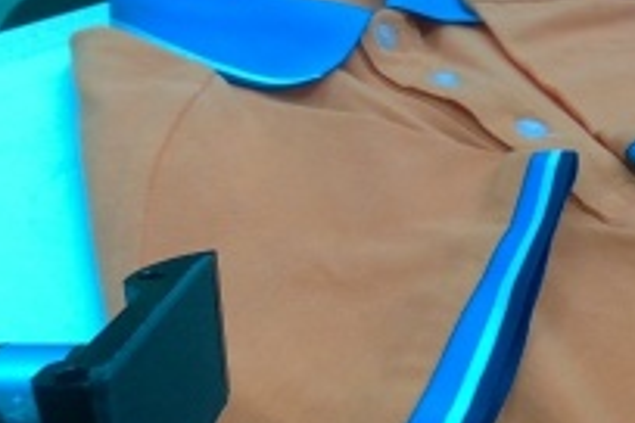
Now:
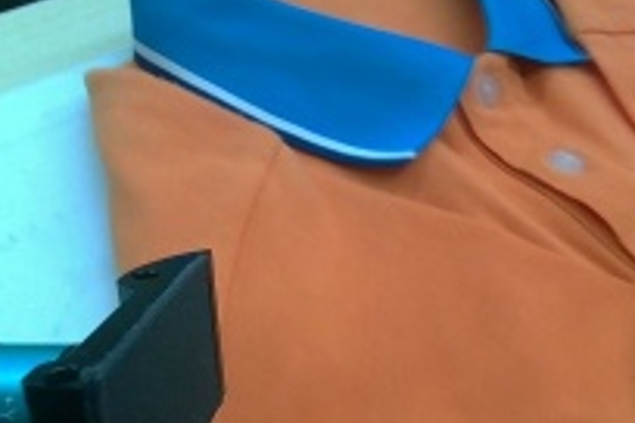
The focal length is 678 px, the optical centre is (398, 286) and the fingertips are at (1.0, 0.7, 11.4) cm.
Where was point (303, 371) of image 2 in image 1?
[215, 208]
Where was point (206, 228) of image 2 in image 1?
[149, 119]
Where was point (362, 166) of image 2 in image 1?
[280, 90]
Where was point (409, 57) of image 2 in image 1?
[318, 12]
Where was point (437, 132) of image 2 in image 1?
[342, 63]
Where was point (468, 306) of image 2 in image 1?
[352, 169]
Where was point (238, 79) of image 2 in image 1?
[185, 37]
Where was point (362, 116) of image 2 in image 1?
[280, 56]
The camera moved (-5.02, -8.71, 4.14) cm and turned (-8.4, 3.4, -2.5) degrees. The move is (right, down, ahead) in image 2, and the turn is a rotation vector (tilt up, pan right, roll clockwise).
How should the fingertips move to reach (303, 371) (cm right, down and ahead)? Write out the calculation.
Match in image 1: (215, 208)
Lens distortion: small
Without the rotation = (215, 208) rotated by (8.4, -3.4, 2.5) degrees = (171, 93)
Parallax in y = 93 - 371 = -278 px
Pixels from centre = 93 - 286 = -193 px
Depth = (focal length * move down - pixels from centre * move ahead) / parallax = (678 * (-8.71) - (-193) * 4.14) / (-278) = (-5905.38 - (-799.02)) / (-278) = -5106.36 / (-278) = 18.4 cm
Right of the camera = (x - centre x) * depth / focal length = (303 - 398) * 18.4 / 678 = -2.6 cm
Down from the camera = (y - centre y) * depth / focal length = (371 - 286) * 18.4 / 678 = 2.3 cm
Offset = (right, down, depth) - fingertips = (-2.6, 2.3, 18.4) - (1.0, 0.7, 11.4) = (-3.6, 1.6, 7.0) cm
Is that point where the fingertips would close? no
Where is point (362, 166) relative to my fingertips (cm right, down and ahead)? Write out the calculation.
Match in image 1: (280, 90)
Lens distortion: small
Without the rotation = (280, 90) rotated by (8.4, -3.4, 2.5) degrees = (242, -33)
Parallax in y = -33 - 166 = -199 px
Pixels from centre = -33 - 286 = -319 px
Depth = (focal length * move down - pixels from centre * move ahead) / parallax = (678 * (-8.71) - (-319) * 4.14) / (-199) = (-5905.38 - (-1320.66)) / (-199) = -4584.72 / (-199) = 23.0 cm
Right of the camera = (x - centre x) * depth / focal length = (362 - 398) * 23.0 / 678 = -1.2 cm
Down from the camera = (y - centre y) * depth / focal length = (166 - 286) * 23.0 / 678 = -4.1 cm
Offset = (right, down, depth) - fingertips = (-1.2, -4.1, 23.0) - (1.0, 0.7, 11.4) = (-2.2, -4.8, 11.6) cm
Is that point where the fingertips would close? no
